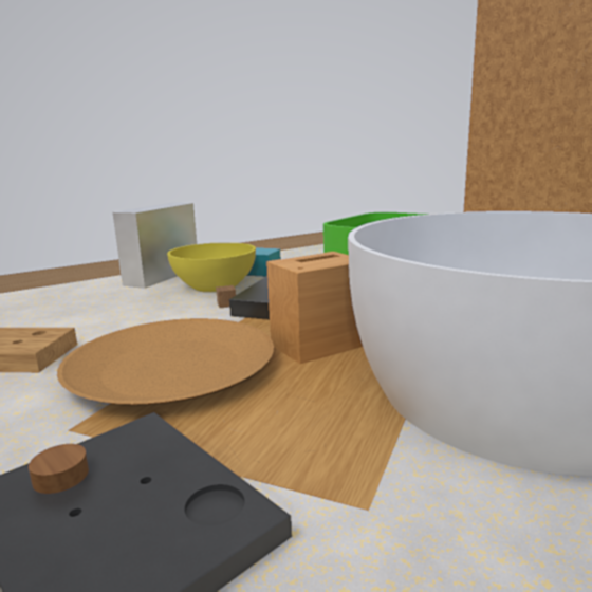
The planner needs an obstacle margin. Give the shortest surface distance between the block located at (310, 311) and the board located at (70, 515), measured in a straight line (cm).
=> 13
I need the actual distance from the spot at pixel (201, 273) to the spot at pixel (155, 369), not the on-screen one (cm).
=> 21
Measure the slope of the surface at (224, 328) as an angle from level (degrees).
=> 25
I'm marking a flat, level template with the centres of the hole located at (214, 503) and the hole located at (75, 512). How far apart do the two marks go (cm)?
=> 6
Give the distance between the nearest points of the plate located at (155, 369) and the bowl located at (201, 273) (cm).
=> 12
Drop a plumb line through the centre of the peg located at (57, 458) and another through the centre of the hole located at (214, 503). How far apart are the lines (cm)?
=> 9
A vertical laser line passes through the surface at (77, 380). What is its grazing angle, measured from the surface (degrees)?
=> 67
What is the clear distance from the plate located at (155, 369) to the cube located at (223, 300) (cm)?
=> 8
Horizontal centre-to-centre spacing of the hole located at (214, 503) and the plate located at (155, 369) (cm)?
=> 19
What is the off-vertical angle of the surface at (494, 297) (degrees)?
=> 1
